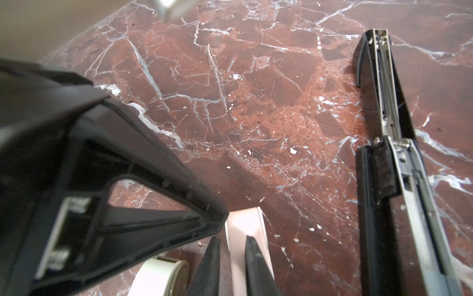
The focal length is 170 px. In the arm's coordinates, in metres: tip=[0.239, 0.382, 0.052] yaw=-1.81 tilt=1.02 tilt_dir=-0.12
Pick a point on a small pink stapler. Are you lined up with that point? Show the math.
Small pink stapler: at (245, 220)
Spot straight below the gripper: (231, 245)
Error right in the image ≈ 0.009 m
Error up in the image ≈ 0.013 m
Image right, in the arm's axes = (cos(yaw), sin(yaw)) = (cos(-1.81), sin(-1.81)) = (-0.237, -0.972)
Image up, in the arm's axes = (-sin(yaw), cos(yaw)) = (0.972, -0.237)
Move = error right · image right + error up · image up = 0.009 · (-0.237, -0.972) + 0.013 · (0.972, -0.237) = (0.011, -0.012) m
New position = tip + move = (0.239, 0.382) + (0.011, -0.012) = (0.250, 0.370) m
Length of the move = √(0.011² + (-0.012)²) = 0.016 m
Lined up (within 0.02 m)? 0.016 < 0.02, so yes
